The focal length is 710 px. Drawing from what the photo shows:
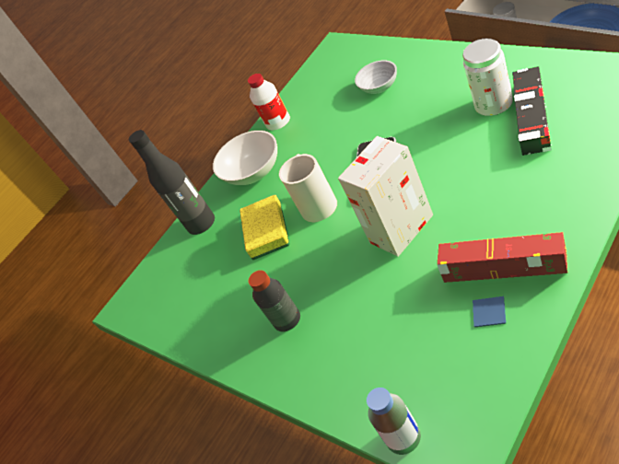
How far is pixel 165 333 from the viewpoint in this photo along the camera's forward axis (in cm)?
122.4

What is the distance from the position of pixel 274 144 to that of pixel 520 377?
0.67 metres

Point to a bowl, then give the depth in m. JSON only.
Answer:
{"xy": [376, 76], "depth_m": 1.461}

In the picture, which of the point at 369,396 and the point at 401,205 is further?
the point at 401,205

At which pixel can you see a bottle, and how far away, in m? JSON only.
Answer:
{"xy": [274, 301], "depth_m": 1.074}

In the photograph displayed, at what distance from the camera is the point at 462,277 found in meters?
1.05

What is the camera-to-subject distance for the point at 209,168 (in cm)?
275.6

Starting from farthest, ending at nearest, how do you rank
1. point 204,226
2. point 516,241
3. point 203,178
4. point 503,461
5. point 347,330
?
point 203,178, point 204,226, point 347,330, point 516,241, point 503,461

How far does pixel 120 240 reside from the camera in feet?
8.77

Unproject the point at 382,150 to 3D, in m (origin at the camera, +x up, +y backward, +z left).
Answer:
(0.124, -1.073, -0.111)

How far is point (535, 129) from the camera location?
1.16 metres

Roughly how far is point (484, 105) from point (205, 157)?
5.650 ft

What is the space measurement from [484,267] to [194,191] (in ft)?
1.84

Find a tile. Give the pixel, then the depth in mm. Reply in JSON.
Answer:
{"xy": [489, 311], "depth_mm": 1007}

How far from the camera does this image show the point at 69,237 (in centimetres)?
280.3

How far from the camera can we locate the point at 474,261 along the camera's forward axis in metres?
1.02

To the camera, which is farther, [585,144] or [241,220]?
[241,220]

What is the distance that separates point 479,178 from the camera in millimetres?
1184

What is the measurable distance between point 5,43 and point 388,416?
2.02 metres

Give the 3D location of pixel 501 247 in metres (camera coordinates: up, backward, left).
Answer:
(-0.022, -1.016, -0.278)

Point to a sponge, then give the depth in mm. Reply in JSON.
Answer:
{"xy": [263, 227], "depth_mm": 1260}
